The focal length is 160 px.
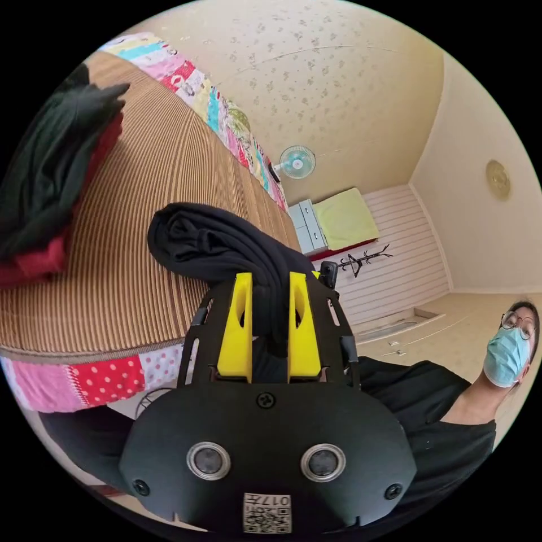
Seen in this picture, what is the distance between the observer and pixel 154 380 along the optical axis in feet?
0.692

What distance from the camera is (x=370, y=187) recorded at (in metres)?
2.489

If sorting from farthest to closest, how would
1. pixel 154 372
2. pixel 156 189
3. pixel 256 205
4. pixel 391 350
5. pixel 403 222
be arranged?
pixel 403 222 > pixel 391 350 > pixel 256 205 > pixel 156 189 > pixel 154 372

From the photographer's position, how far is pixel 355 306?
2735mm

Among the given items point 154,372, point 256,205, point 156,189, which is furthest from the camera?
point 256,205

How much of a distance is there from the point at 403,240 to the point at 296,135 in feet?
8.383

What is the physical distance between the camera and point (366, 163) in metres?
1.905

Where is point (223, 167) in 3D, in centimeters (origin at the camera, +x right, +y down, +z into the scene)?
(-23.9, -52.3, 63.6)

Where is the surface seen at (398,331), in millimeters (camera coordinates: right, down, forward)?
(1788, 773, 1786)

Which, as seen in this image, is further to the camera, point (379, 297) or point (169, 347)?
point (379, 297)

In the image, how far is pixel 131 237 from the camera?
226 mm

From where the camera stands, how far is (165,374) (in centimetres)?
23.2

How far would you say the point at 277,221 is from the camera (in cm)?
123.1

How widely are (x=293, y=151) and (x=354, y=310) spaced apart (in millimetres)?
2736

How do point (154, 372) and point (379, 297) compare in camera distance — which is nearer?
point (154, 372)

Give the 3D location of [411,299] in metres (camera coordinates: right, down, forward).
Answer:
(2.540, 0.404, 2.261)

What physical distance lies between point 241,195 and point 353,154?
2157 mm

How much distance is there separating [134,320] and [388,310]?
3294 millimetres

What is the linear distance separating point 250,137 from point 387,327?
3.342m

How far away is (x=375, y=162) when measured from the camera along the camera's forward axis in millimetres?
1876

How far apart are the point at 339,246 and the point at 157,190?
8.996 feet

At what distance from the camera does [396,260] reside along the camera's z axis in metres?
2.400

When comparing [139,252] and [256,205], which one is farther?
[256,205]
